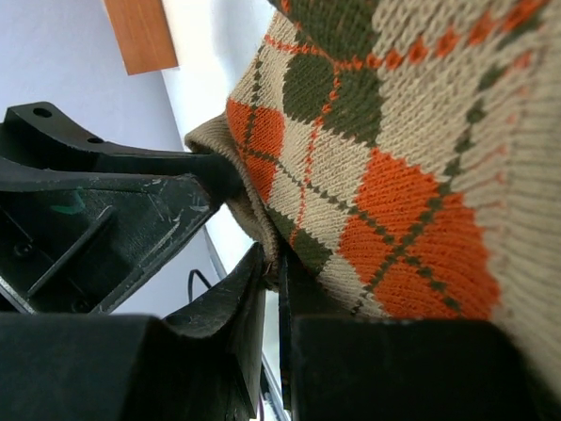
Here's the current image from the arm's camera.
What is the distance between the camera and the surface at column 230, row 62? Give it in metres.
0.165 m
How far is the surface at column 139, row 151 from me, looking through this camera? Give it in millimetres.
153 mm
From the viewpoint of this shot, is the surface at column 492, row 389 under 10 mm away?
No
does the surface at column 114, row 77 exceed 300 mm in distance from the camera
Yes
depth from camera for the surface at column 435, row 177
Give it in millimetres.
51 mm
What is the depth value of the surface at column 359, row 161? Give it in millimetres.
67 mm
